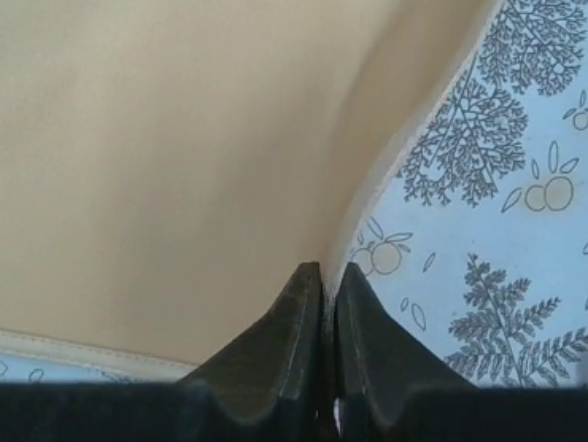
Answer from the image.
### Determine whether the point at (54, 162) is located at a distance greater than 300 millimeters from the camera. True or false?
false

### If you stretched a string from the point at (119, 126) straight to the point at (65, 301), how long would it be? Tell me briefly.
That's roughly 57 millimeters.

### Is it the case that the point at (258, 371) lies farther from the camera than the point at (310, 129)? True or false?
false

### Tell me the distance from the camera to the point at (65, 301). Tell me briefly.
199 millimeters from the camera.

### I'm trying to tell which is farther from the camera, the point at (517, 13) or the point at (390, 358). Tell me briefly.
The point at (517, 13), I'd say.

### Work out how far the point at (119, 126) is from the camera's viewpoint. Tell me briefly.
193 millimeters.

